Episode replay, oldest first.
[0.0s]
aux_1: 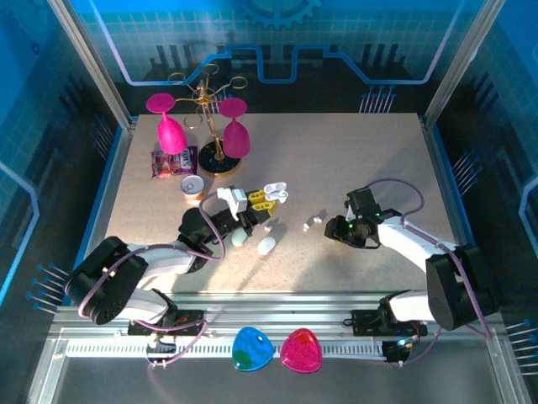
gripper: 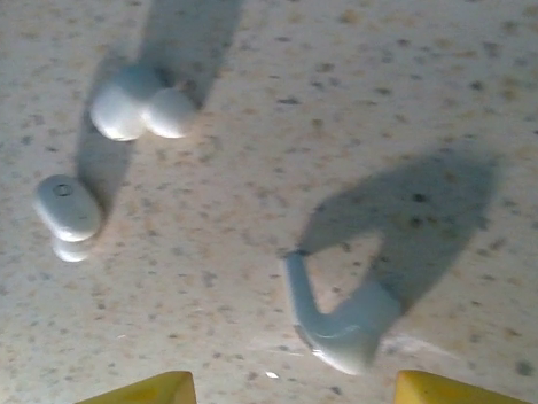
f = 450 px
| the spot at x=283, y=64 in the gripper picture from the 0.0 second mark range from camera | 11 centimetres |
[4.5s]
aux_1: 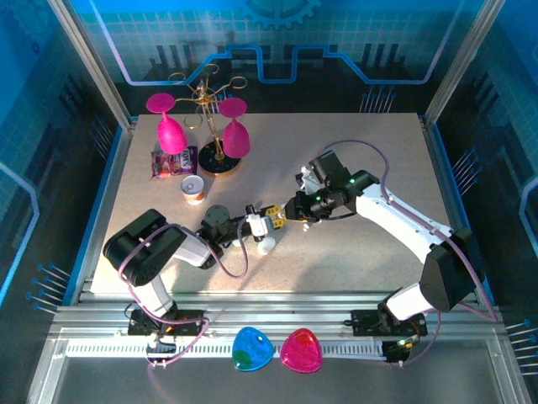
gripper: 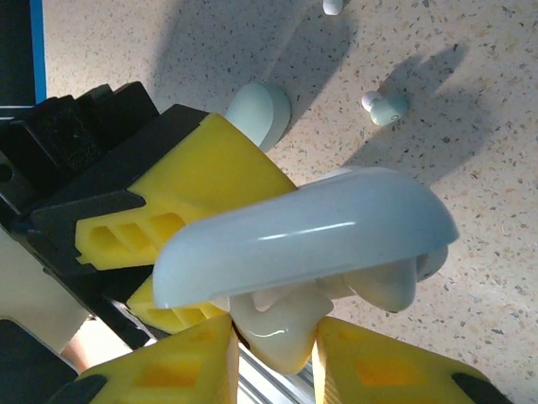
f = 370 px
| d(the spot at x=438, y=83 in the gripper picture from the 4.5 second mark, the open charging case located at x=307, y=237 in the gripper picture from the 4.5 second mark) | 18 centimetres |
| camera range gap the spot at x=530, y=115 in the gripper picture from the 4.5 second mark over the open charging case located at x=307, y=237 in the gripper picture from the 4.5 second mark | 11 centimetres |
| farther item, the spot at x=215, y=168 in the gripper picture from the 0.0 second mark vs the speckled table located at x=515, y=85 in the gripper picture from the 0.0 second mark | the spot at x=215, y=168 in the gripper picture from the 0.0 second mark |
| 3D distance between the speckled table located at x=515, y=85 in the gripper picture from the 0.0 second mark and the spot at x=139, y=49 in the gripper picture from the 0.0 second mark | 9 centimetres |
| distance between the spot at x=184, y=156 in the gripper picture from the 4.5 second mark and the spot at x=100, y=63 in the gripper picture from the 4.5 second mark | 41 centimetres |
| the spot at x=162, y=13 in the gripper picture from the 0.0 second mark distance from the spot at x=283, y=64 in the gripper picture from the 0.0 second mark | 4 centimetres |
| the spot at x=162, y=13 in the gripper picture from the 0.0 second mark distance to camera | 12 centimetres |
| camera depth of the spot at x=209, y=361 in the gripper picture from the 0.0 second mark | 14 centimetres |
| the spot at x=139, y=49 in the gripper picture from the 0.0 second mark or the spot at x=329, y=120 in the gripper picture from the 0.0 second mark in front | the spot at x=329, y=120 in the gripper picture from the 0.0 second mark |
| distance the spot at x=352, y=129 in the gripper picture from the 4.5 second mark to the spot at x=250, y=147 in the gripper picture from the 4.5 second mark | 15 centimetres |
